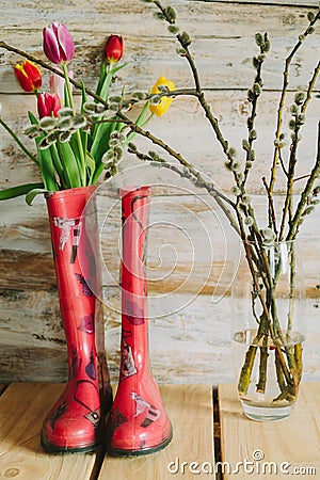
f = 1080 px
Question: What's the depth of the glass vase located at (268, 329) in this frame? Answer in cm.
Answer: 154.9 centimeters.

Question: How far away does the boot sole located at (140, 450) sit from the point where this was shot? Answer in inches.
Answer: 58.3 inches.

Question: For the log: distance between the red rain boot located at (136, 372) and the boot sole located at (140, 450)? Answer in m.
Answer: 0.111 meters.

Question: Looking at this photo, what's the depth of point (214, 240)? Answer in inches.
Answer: 61.6 inches.

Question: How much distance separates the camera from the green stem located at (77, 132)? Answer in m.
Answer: 1.523 meters.

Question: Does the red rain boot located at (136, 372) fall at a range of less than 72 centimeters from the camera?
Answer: No.

